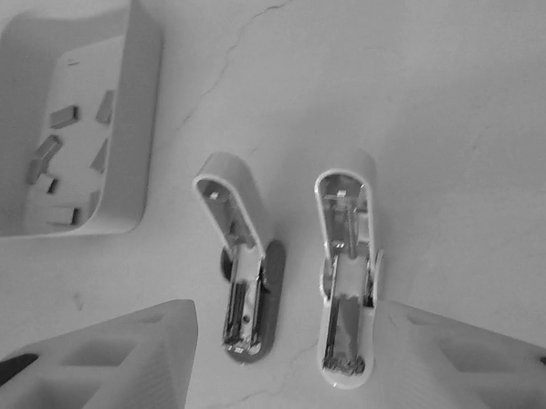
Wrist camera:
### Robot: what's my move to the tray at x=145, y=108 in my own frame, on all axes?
9.7 cm left / 1.1 cm up / 17.8 cm forward.

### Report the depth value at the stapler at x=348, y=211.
14.7 cm.

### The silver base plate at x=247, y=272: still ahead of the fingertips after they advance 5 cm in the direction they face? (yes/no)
Yes.

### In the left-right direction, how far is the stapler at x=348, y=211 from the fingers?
2.6 cm right.

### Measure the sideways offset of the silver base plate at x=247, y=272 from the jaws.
1.9 cm left.

